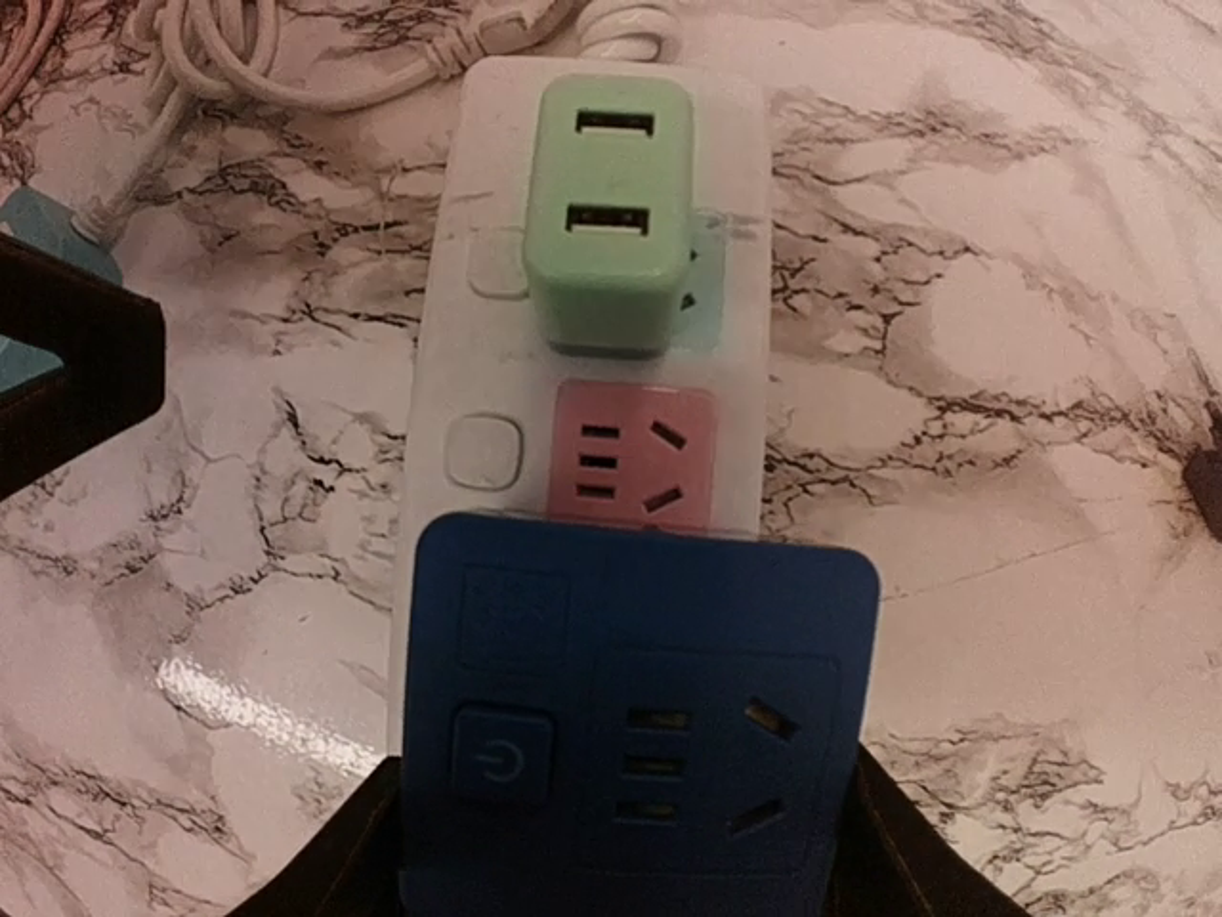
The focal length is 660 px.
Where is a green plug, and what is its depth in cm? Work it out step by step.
Position in the image: (608, 211)
Edge pixels: (527, 209), (692, 220)
Size in pixels = √((692 − 527)² + (220 − 209)²) = 165 px
Actual size ≈ 2.5 cm
Depth = focal length × actual size ÷ size in pixels = 660 × 2.5 ÷ 165 = 10.0 cm
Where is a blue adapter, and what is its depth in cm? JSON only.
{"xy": [634, 711], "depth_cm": 7.6}
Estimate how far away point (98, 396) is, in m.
0.073
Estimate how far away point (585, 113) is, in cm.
9.8
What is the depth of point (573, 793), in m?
0.075
